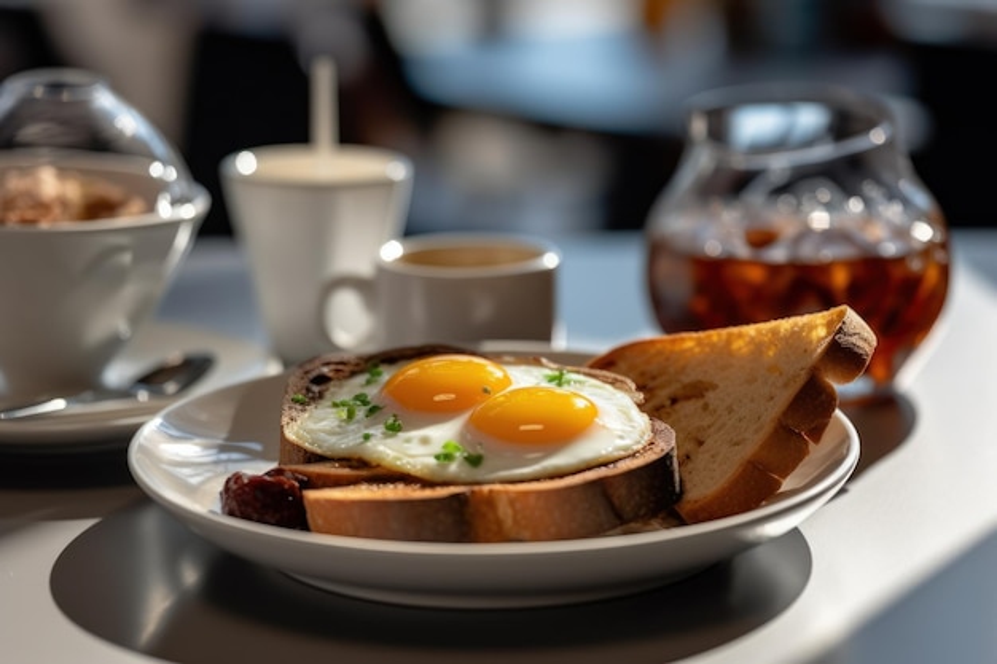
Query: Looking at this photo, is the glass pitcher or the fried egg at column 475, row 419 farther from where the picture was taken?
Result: The glass pitcher
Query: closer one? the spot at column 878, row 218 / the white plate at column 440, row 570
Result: The white plate at column 440, row 570
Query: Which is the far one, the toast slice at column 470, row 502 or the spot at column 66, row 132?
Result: The spot at column 66, row 132
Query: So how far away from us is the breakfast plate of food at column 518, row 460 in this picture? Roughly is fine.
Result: 79 cm
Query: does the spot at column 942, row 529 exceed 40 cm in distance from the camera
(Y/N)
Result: Y
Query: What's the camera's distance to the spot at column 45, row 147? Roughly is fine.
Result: 106 cm
